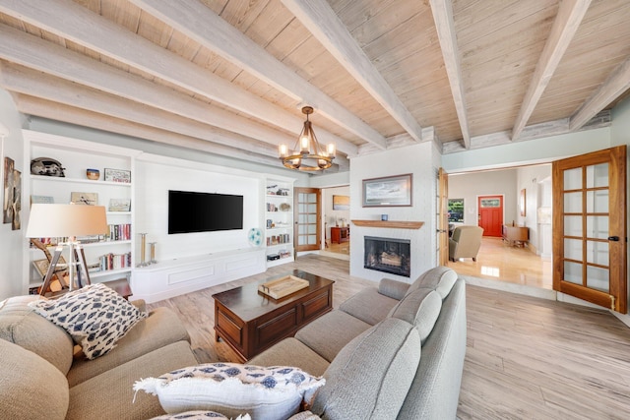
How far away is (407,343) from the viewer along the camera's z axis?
81cm

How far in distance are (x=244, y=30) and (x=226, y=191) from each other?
3.23 metres

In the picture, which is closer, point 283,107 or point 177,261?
point 283,107

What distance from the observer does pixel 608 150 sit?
2428 mm

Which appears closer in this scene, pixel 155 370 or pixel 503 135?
pixel 155 370

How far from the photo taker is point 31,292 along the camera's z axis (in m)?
2.41

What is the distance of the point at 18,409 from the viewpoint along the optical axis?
598 mm

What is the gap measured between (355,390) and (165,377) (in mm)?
601

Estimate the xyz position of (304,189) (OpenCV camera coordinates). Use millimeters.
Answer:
(-285, -570, 5891)

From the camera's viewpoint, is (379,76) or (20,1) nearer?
(20,1)

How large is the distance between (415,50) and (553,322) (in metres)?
3.25

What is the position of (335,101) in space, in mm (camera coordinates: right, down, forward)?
(230, -1236, 2439)

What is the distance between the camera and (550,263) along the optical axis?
465cm

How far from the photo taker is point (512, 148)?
3316 mm

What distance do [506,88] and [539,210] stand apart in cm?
517

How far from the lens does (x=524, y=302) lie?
2.93 metres

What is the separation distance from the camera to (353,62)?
5.08 ft

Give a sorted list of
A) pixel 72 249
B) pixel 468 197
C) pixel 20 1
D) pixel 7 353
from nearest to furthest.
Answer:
pixel 7 353 < pixel 20 1 < pixel 72 249 < pixel 468 197

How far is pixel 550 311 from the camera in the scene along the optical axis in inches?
105

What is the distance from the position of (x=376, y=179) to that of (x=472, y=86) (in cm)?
190

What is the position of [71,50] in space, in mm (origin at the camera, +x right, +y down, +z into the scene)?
(-1855, -1214, 1627)

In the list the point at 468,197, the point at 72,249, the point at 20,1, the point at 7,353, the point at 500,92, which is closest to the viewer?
the point at 7,353

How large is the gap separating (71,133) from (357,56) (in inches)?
144
